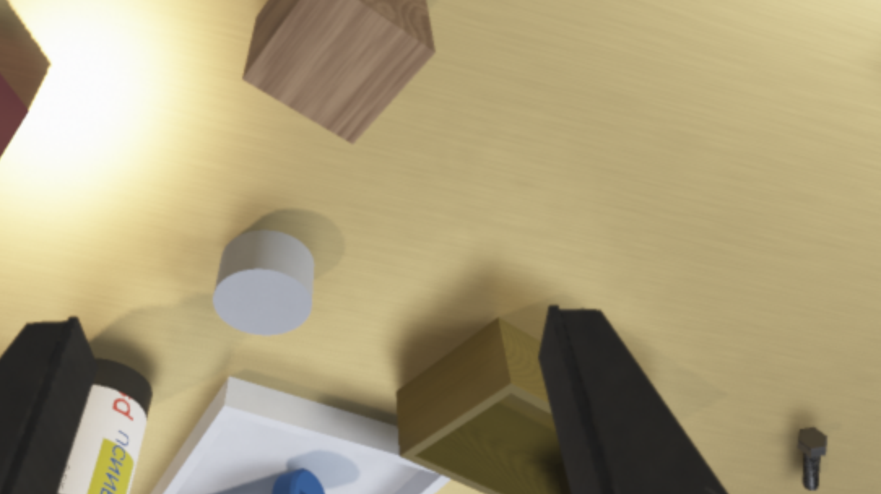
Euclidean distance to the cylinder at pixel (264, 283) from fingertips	15.1 cm
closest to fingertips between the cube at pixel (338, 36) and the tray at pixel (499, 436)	the cube
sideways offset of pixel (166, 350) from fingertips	left by 7.9 cm
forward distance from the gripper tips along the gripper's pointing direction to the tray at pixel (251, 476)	12.8 cm
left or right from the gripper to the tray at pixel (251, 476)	left
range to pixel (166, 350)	34.6 cm
